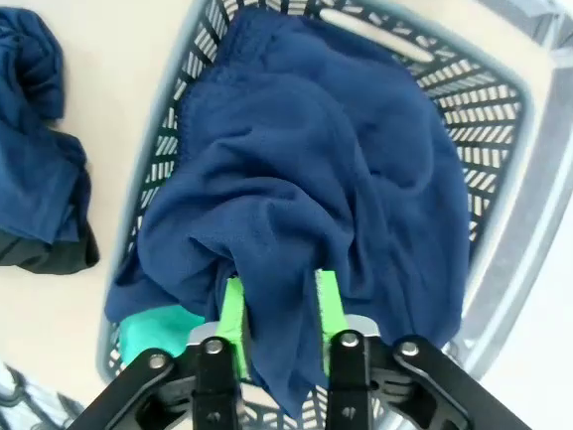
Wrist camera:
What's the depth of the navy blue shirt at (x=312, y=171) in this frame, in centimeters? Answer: Looks like 15.4 centimeters.
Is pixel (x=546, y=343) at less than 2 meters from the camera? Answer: yes
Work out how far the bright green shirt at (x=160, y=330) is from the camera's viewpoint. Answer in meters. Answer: That's 0.228 meters.
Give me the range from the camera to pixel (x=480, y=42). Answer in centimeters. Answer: It's 29.7 centimeters away.
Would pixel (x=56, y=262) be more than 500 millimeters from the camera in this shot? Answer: no
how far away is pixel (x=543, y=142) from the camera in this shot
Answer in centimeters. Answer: Roughly 123.4 centimeters from the viewpoint.
